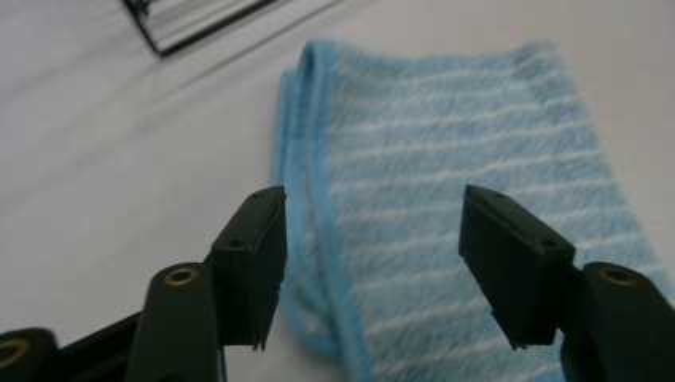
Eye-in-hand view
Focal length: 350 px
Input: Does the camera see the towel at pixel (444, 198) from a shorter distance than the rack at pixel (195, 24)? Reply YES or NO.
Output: YES
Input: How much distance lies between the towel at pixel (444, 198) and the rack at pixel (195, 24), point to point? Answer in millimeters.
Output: Approximately 178 millimeters
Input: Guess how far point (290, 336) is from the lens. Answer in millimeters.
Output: Approximately 140 millimeters
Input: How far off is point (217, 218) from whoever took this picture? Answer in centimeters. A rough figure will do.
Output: Approximately 16 centimeters
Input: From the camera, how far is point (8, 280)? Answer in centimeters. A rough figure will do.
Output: Approximately 14 centimeters
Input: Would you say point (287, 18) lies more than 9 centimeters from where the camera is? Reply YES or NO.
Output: YES
